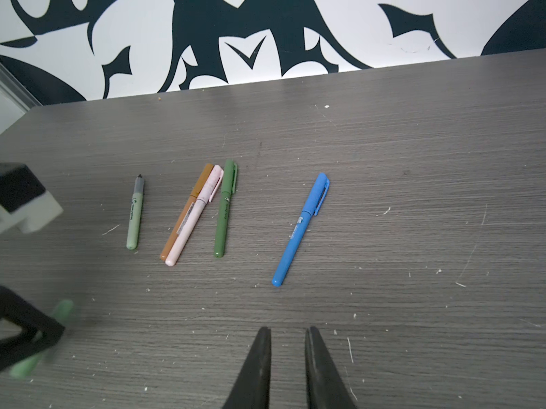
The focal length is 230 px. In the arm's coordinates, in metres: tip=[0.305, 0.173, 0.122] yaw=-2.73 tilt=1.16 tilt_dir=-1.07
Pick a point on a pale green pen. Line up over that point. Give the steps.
Pale green pen: pixel (137, 199)
Where the gripper would land: (315, 369)
Gap right in the image ≈ -0.224 m
Gap up in the image ≈ 0.186 m
Image right, in the arm's axes = (cos(yaw), sin(yaw)) = (cos(-2.73), sin(-2.73)) = (-0.916, -0.400)
Image up, in the arm's axes = (-sin(yaw), cos(yaw)) = (0.400, -0.916)
Move = gap right × image right + gap up × image up = -0.224 × (-0.916, -0.400) + 0.186 × (0.400, -0.916) = (0.280, -0.081) m
Goal = tip + move = (0.305, 0.173) + (0.280, -0.081) = (0.585, 0.092) m
Distance to move = √(0.280² + (-0.081)²) = 0.291 m
Already lined up (within 0.02 m)? 0.291 ≥ 0.02, so no
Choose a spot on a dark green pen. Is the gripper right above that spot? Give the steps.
Dark green pen: pixel (227, 189)
Where the gripper would land: (315, 369)
Gap right in the image ≈ -0.096 m
Gap up in the image ≈ 0.184 m
Image right, in the arm's axes = (cos(yaw), sin(yaw)) = (cos(-2.73), sin(-2.73)) = (-0.916, -0.400)
Image up, in the arm's axes = (-sin(yaw), cos(yaw)) = (0.400, -0.916)
Move = gap right × image right + gap up × image up = -0.096 × (-0.916, -0.400) + 0.184 × (0.400, -0.916) = (0.162, -0.130) m
Goal = tip + move = (0.305, 0.173) + (0.162, -0.130) = (0.467, 0.043) m
Distance to move = √(0.162² + (-0.130)²) = 0.208 m
Lined up (within 0.02 m)? 0.208 ≥ 0.02, so no
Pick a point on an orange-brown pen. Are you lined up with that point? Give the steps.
Orange-brown pen: pixel (209, 166)
Where the gripper would land: (315, 369)
Gap right in the image ≈ -0.129 m
Gap up in the image ≈ 0.228 m
Image right, in the arm's axes = (cos(yaw), sin(yaw)) = (cos(-2.73), sin(-2.73)) = (-0.916, -0.400)
Image up, in the arm's axes = (-sin(yaw), cos(yaw)) = (0.400, -0.916)
Move = gap right × image right + gap up × image up = -0.129 × (-0.916, -0.400) + 0.228 × (0.400, -0.916) = (0.209, -0.157) m
Goal = tip + move = (0.305, 0.173) + (0.209, -0.157) = (0.514, 0.016) m
Distance to move = √(0.209² + (-0.157)²) = 0.261 m
Lined up (within 0.02 m)? 0.261 ≥ 0.02, so no
